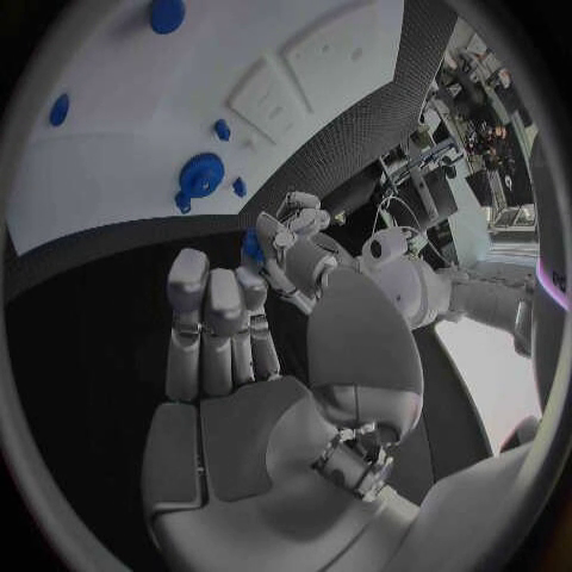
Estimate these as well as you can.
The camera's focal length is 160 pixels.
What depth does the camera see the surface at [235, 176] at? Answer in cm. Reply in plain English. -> I'd say 23.3 cm.
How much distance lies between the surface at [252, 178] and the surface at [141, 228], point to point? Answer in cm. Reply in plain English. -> 19.8 cm or so.
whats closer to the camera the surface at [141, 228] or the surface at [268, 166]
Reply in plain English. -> The surface at [141, 228], by the look of it.
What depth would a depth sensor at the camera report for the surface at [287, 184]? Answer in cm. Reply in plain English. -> I'd estimate 36.9 cm.
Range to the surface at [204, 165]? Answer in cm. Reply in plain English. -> That's 15.7 cm.
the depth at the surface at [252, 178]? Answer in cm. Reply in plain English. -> 26.4 cm from the camera.
